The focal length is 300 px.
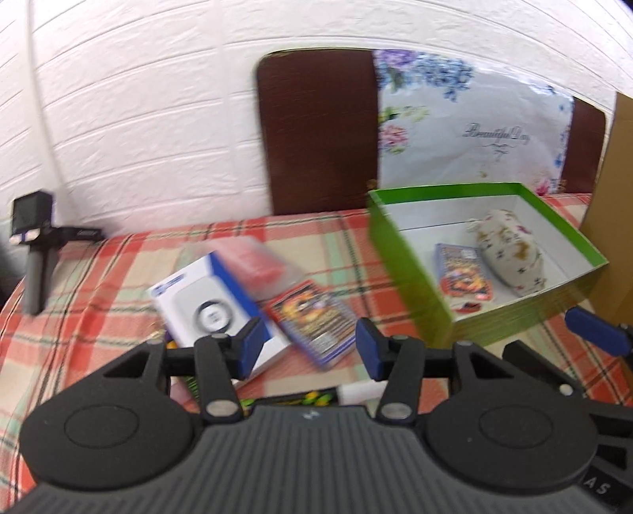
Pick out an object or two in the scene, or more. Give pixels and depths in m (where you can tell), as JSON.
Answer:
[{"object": "open green box", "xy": [404, 253], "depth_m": 0.278}, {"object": "stand", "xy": [34, 253]}, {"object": "colourful card pack", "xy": [463, 269], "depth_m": 0.303}, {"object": "floral cushion", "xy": [509, 249], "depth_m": 0.268}]

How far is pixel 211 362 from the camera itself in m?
0.081

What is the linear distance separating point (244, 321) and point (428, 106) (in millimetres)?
381

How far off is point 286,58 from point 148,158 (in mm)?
249

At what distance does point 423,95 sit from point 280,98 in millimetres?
206

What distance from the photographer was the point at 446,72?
1.115ft

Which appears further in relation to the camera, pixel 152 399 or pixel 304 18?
pixel 304 18

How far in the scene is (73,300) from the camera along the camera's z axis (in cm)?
30.5

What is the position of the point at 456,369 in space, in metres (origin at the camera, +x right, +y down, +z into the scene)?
(0.044, 0.034, 0.076)

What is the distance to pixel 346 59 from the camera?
0.330 meters

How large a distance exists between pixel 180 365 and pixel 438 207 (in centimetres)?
38.1

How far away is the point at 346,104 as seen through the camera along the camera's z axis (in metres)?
0.365

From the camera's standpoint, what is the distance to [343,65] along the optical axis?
33.4 centimetres

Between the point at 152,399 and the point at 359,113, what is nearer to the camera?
the point at 152,399

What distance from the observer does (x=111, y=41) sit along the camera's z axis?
26.1 centimetres

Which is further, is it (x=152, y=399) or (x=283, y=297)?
(x=283, y=297)

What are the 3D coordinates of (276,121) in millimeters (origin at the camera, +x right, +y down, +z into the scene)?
(-43, -182, 375)

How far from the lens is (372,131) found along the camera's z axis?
391 mm
